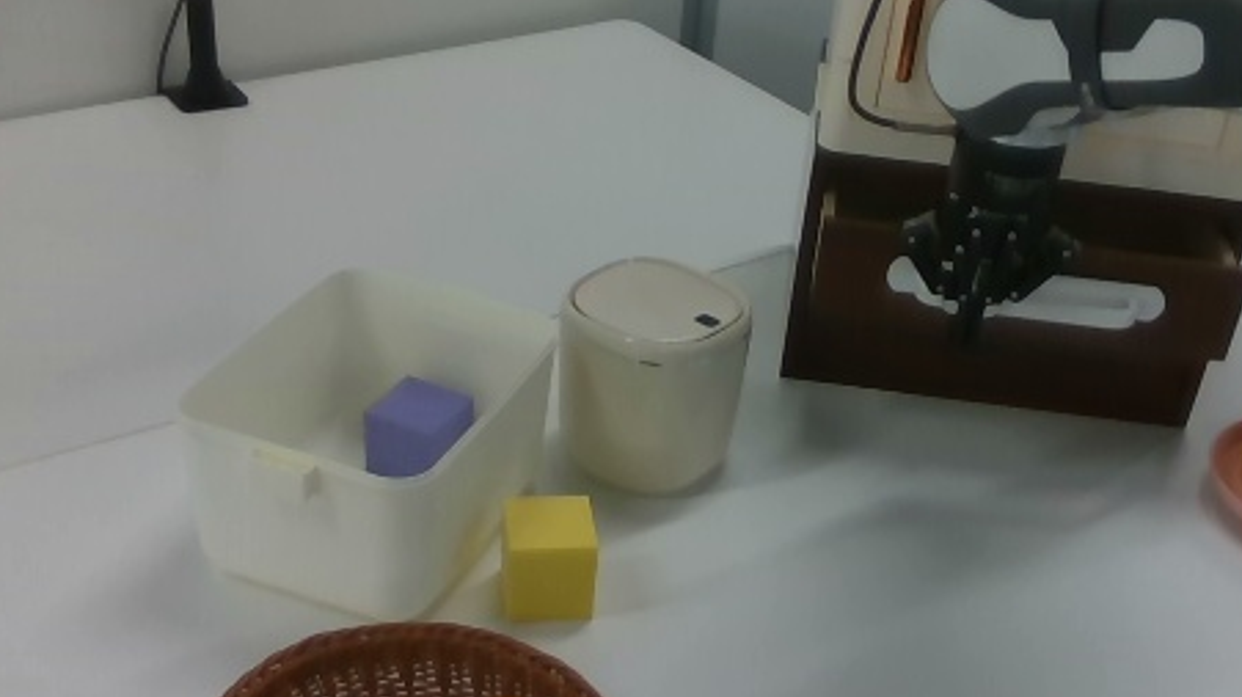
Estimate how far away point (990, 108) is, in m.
0.960
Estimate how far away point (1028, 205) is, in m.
1.139
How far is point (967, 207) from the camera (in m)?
1.169
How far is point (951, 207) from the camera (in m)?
1.170
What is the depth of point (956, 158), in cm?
115.0
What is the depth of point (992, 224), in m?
1.176
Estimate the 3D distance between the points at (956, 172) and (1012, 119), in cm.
19.3
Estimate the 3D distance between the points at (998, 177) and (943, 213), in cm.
5.8
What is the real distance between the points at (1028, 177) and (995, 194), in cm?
2.4
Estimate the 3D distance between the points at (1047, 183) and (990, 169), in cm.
4.3
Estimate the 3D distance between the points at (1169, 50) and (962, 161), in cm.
31.0
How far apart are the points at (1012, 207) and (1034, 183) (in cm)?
2.2
